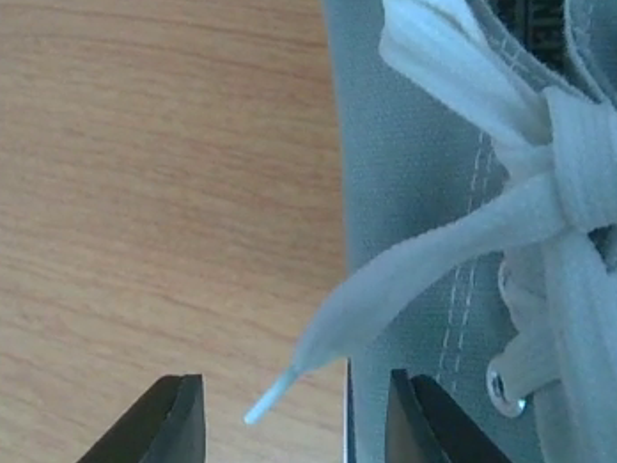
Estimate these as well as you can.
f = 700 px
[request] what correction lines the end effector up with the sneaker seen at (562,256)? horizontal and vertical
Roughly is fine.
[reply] 3 centimeters right and 2 centimeters up.
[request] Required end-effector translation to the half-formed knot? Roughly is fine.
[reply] 4 centimeters right, 4 centimeters up and 0 centimeters forward.
